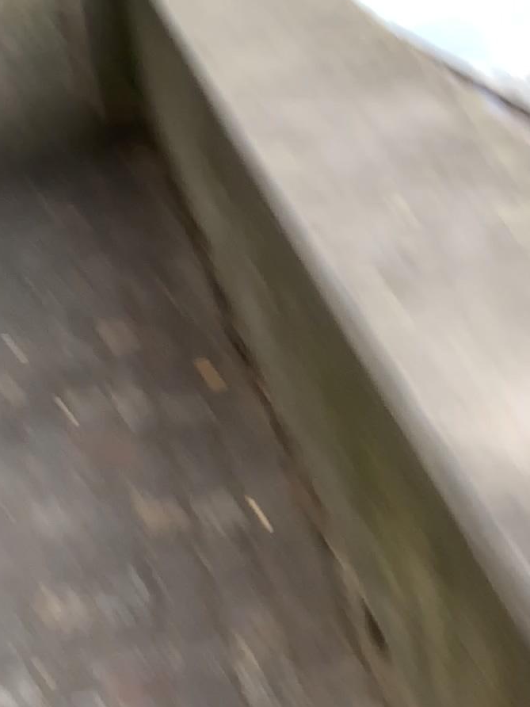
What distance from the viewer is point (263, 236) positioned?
208cm

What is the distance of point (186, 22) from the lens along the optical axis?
2.93 metres

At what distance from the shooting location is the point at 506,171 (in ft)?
6.33

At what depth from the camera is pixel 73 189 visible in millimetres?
4164

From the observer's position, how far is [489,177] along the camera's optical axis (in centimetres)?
192

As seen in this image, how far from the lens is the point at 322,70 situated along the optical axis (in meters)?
2.47

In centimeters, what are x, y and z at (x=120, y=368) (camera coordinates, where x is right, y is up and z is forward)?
(-35, -3, 308)

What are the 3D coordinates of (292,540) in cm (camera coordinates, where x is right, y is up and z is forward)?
(5, -34, 240)

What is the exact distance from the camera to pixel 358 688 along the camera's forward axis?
6.82 ft

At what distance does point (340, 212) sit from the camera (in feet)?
6.22

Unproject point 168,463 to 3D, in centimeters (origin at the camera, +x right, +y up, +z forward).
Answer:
(-20, -23, 269)

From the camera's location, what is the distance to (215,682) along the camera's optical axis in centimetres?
212

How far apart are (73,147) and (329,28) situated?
6.20 ft

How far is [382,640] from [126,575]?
59 cm
